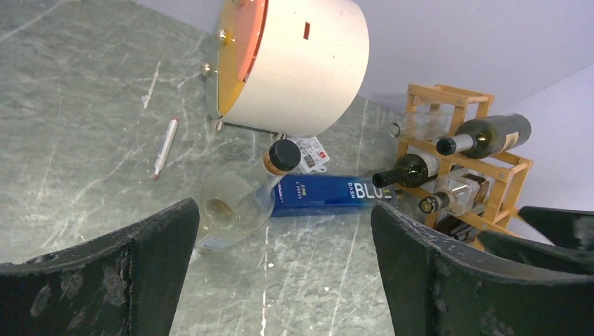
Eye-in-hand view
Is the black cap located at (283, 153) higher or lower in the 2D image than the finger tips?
Higher

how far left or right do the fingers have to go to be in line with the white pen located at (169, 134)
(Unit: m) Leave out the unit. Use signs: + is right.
-0.198

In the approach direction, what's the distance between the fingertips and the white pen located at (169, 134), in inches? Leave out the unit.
10.4

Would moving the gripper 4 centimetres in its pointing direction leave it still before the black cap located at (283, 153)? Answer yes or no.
Yes

